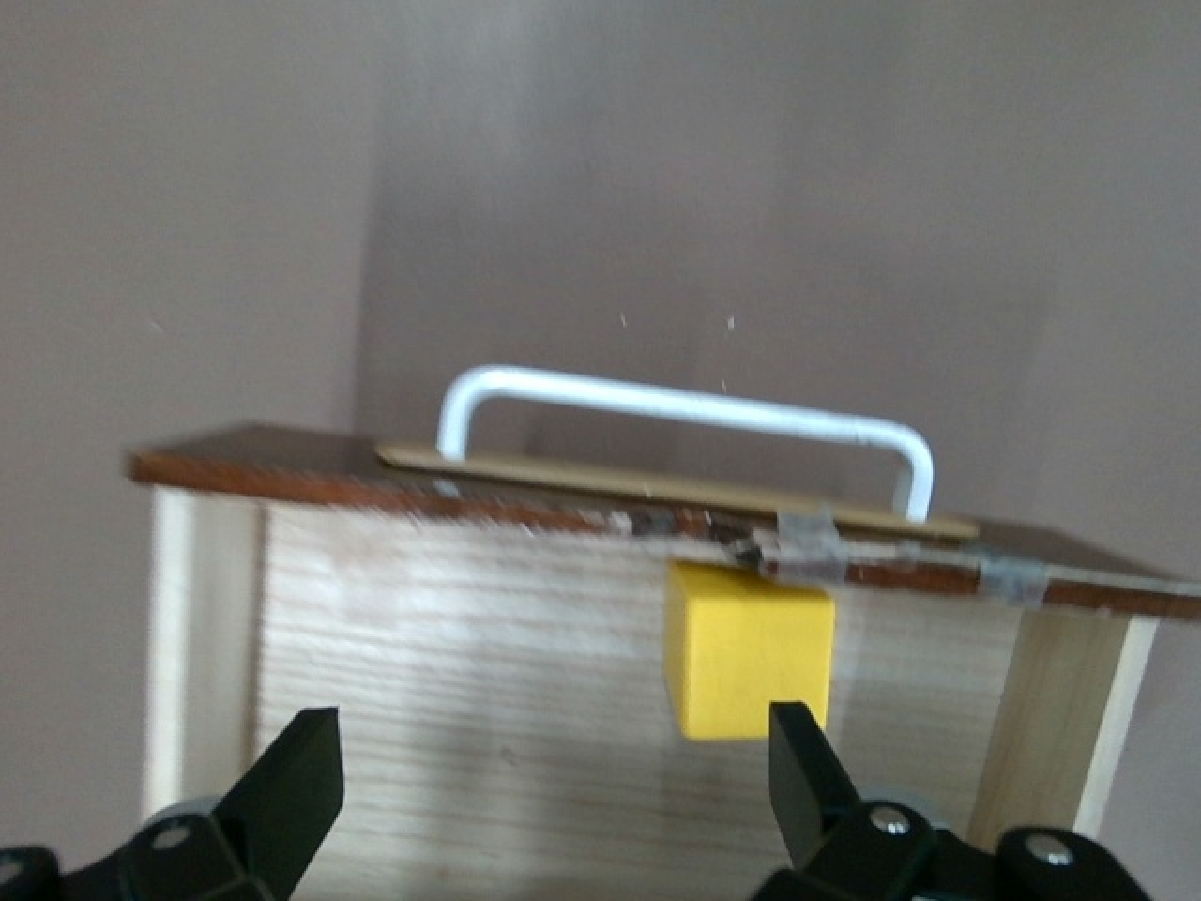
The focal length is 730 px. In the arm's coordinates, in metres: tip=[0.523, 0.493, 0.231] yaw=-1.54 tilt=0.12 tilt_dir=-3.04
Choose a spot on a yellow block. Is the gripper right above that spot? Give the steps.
Yellow block: pixel (747, 652)
Going straight down, the gripper lands at: (570, 540)
Error right in the image ≈ 0.054 m
Error up in the image ≈ -0.013 m
Image right, in the arm's axes = (cos(yaw), sin(yaw)) = (cos(-1.54), sin(-1.54)) = (0.031, -1.000)
Image up, in the arm's axes = (-sin(yaw), cos(yaw)) = (1.000, 0.031)
Move = error right · image right + error up · image up = 0.054 · (0.031, -1.000) + (-0.013) · (1.000, 0.031) = (-0.011, -0.054) m
New position = tip + move = (0.523, 0.493) + (-0.011, -0.054) = (0.512, 0.439) m
Length of the move = √((-0.011)² + (-0.054)²) = 0.055 m
Lined up (within 0.02 m)? 0.055 ≥ 0.02, so no
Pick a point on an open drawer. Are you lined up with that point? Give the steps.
Open drawer: pixel (563, 641)
Going straight down, the gripper lands at: (570, 540)
Error right in the image ≈ -0.004 m
Error up in the image ≈ -0.041 m
Image right, in the arm's axes = (cos(yaw), sin(yaw)) = (cos(-1.54), sin(-1.54)) = (0.031, -1.000)
Image up, in the arm's axes = (-sin(yaw), cos(yaw)) = (1.000, 0.031)
Move = error right · image right + error up · image up = -0.004 · (0.031, -1.000) + (-0.041) · (1.000, 0.031) = (-0.041, 0.003) m
New position = tip + move = (0.523, 0.493) + (-0.041, 0.003) = (0.482, 0.496) m
Length of the move = √((-0.041)² + 0.003²) = 0.041 m
Lined up (within 0.02 m)? 0.041 ≥ 0.02, so no
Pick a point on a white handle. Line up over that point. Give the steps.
White handle: pixel (689, 408)
Going straight down, the gripper lands at: (570, 540)
Error right in the image ≈ 0.040 m
Error up in the image ≈ 0.055 m
Image right, in the arm's axes = (cos(yaw), sin(yaw)) = (cos(-1.54), sin(-1.54)) = (0.031, -1.000)
Image up, in the arm's axes = (-sin(yaw), cos(yaw)) = (1.000, 0.031)
Move = error right · image right + error up · image up = 0.040 · (0.031, -1.000) + 0.055 · (1.000, 0.031) = (0.056, -0.038) m
New position = tip + move = (0.523, 0.493) + (0.056, -0.038) = (0.579, 0.455) m
Length of the move = √(0.056² + (-0.038)²) = 0.068 m
Lined up already (within 0.02 m)? 0.068 ≥ 0.02, so no
